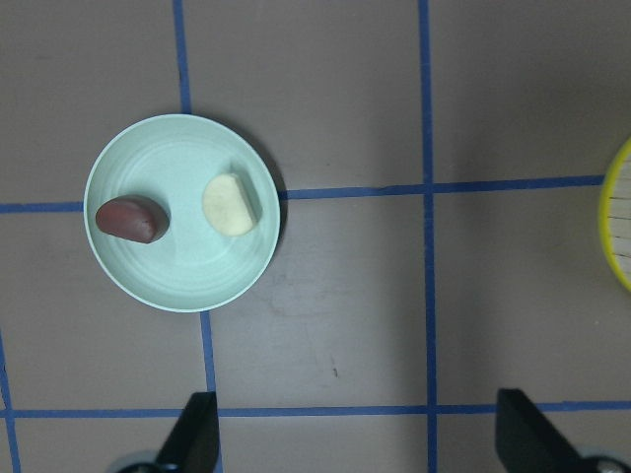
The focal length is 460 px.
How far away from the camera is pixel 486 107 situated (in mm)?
448

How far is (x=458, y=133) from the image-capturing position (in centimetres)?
45.3

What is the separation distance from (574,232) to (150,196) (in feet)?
1.426

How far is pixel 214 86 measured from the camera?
46.1 cm

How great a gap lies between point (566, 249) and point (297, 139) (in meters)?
0.295

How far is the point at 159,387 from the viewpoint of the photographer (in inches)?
20.02

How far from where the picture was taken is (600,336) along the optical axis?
18.56 inches

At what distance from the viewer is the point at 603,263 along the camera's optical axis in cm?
46.1

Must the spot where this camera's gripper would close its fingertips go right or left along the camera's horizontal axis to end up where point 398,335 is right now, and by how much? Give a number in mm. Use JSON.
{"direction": "right", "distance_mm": 72}

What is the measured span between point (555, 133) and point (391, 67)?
173 millimetres

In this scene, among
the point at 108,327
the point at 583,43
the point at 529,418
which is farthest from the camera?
the point at 108,327

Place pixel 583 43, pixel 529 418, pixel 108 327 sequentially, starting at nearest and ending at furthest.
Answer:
pixel 529 418, pixel 583 43, pixel 108 327

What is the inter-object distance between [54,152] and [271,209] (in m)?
0.240

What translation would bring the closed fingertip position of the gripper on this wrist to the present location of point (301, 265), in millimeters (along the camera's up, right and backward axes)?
(27, -31, -320)

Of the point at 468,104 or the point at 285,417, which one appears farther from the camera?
the point at 285,417

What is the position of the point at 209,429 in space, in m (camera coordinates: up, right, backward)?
(-0.058, -0.033, -0.137)

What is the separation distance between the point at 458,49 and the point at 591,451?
446 mm

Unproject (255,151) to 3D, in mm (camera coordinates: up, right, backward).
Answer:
(86, -65, -467)

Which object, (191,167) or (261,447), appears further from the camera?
(261,447)

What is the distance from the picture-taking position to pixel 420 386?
49.1 centimetres

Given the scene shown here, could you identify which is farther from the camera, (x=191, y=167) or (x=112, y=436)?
(x=112, y=436)

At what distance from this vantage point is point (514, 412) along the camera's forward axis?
13.2 centimetres

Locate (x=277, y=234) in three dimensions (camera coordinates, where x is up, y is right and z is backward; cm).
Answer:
(0.2, -4.2, -44.9)

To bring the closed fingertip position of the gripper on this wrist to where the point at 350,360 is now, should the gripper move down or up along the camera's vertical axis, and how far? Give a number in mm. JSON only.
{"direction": "down", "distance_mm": 76}

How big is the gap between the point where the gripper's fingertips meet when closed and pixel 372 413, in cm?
36.7

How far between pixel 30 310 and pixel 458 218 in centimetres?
47.6

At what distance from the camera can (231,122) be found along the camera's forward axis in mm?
465
